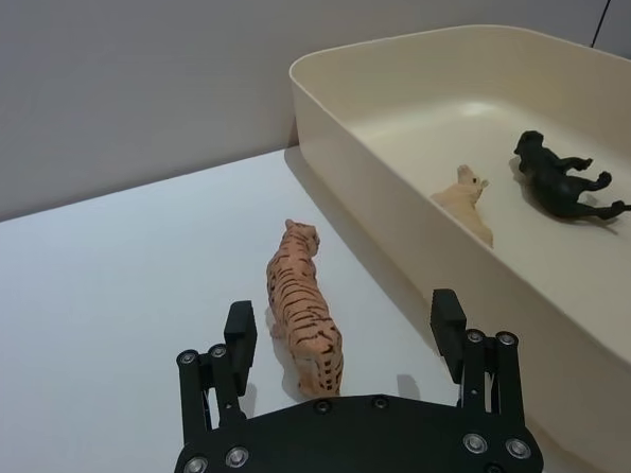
Q: Judging from the image, how far is the box seen at 406,55 from pixel 111,120?
[A] 0.24 m
[B] 0.12 m
A: [A] 0.24 m
Q: Depth to pixel 383,208, please.
[A] 0.25 m
[B] 0.16 m
A: [A] 0.25 m
Q: Compared with pixel 111,120, is the box seen at 406,55 closer to the camera?
[A] No
[B] Yes
A: [A] No
Q: I'd like the distance from the camera to pixel 153,150.
[A] 0.65 m
[B] 0.32 m
[C] 0.16 m
[D] 0.08 m
A: [B] 0.32 m
Q: Estimate depth: pixel 129,256.
[A] 0.26 m
[B] 0.18 m
A: [A] 0.26 m
Q: between pixel 479,189 and pixel 495,352 which is further from camera
[A] pixel 479,189
[B] pixel 495,352
A: [A] pixel 479,189
Q: Give me the range from the camera to pixel 121,121.
[A] 0.14 m
[B] 0.07 m
[C] 0.03 m
[D] 0.30 m
A: [D] 0.30 m
Q: Q: distance between pixel 121,121 and pixel 383,208?
[A] 0.11 m
[B] 0.20 m
A: [B] 0.20 m
